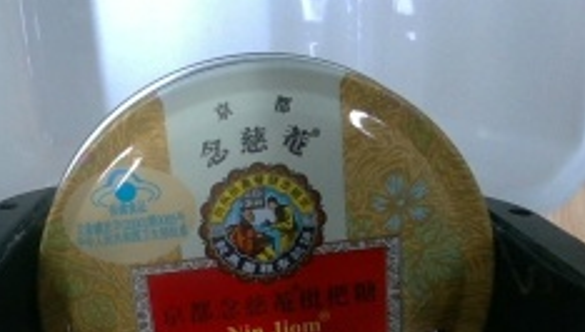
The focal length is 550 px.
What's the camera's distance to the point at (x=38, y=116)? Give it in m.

0.229 m

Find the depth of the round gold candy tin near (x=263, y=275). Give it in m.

0.079 m

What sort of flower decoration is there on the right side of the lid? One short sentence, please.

There is a pale blue flower on a gold, swirly background.

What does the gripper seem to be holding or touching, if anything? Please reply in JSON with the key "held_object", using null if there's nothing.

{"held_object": "round gold tin"}

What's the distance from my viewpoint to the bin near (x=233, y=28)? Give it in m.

0.246 m

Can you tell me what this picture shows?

A round, gold-patterned Nin Jiom tin with Chinese writing sits between black gripper parts, with a clear or whitish plastic surface behind it.

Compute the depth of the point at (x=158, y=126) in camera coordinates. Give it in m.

0.073 m

